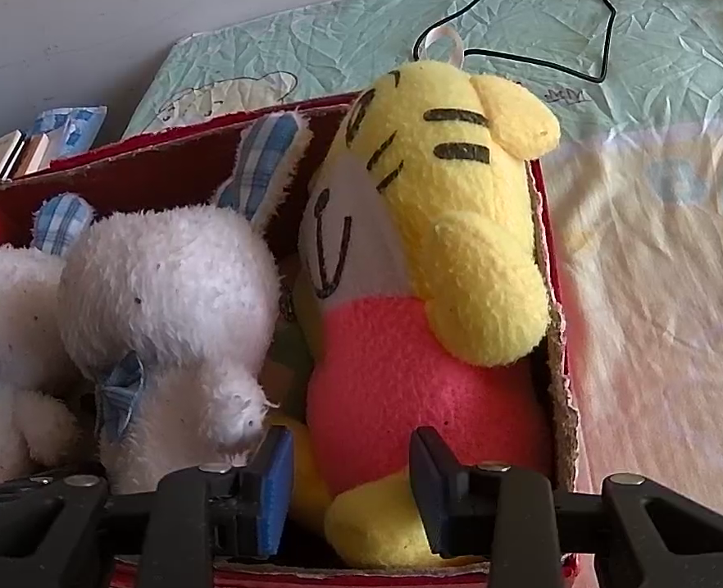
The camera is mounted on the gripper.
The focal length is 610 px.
Camera distance of the red box located at (557, 351) (m)? Reply in plain English.
Its depth is about 0.163 metres.

Where along the depth axis is the spot at pixel (665, 312), counting from the camera (m)? Reply in plain English.
Somewhere near 0.306 metres.

What's the length of the vector from the yellow tiger toy located at (423, 288) to the spot at pixel (246, 377) (m)? Reply in plain English.
Looks like 0.058 metres.

